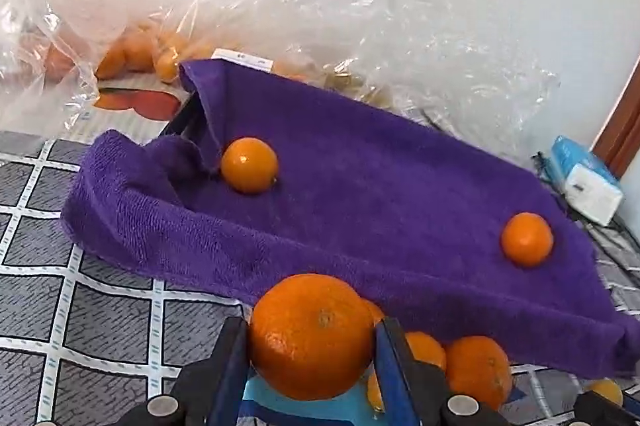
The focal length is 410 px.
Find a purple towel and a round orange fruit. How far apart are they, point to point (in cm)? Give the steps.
Purple towel: pixel (382, 203), depth ≈ 28.9 cm
Round orange fruit: pixel (312, 328), depth ≈ 10.9 cm
Offset in the image plane ≈ 6.7 cm
Depth offset = 28.9 − 10.9 = 18.0 cm
Distance = √(offset in the image plane² + depth offset²) = √(6.7² + 18.0²) = 19.2 cm
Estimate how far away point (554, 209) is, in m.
0.331
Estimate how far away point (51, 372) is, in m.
0.124
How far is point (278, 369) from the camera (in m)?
0.108
